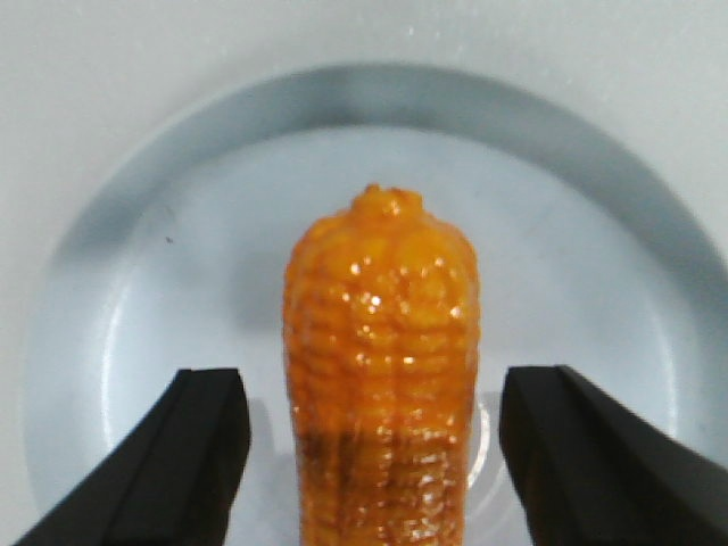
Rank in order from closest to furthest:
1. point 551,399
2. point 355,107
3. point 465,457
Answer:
point 551,399 → point 465,457 → point 355,107

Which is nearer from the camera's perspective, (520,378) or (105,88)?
(520,378)

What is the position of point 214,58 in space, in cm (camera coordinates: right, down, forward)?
(-3.7, -5.1, 14.3)

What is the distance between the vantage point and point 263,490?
16.1 centimetres

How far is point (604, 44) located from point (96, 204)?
0.135 meters

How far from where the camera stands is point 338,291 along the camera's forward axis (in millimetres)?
109

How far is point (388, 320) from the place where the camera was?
0.354 ft

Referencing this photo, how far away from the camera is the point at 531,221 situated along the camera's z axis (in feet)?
0.469

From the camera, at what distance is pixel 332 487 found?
117mm

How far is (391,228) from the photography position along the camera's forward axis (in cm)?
11.3

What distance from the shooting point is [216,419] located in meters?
0.095

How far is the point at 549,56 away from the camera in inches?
5.36

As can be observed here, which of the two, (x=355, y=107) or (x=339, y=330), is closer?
(x=339, y=330)

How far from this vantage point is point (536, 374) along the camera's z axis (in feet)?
0.355

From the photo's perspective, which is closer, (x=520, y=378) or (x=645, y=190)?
(x=520, y=378)

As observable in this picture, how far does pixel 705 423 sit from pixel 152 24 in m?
0.175

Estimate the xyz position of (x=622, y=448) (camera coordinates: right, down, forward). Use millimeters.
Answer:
(38, 28, 83)

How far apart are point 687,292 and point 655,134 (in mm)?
40

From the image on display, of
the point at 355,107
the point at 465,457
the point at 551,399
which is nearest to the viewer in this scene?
the point at 551,399

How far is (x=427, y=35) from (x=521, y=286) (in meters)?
0.067

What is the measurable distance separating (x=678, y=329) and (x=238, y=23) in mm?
136

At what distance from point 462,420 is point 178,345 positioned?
3.22 inches

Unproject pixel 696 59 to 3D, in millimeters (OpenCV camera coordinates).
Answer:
(80, -47, 134)
